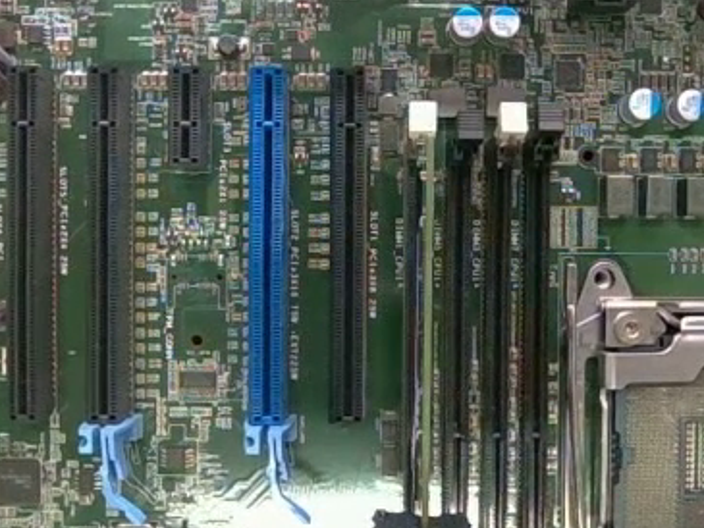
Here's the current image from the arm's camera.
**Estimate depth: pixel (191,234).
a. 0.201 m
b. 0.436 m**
a

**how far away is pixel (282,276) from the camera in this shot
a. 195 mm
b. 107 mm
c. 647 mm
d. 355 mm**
a

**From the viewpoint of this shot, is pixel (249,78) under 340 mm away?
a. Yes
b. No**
a

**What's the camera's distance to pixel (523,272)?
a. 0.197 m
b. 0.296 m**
a

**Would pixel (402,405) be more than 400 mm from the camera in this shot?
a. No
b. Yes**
a

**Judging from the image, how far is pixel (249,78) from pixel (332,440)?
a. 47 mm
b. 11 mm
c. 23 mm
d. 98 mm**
d

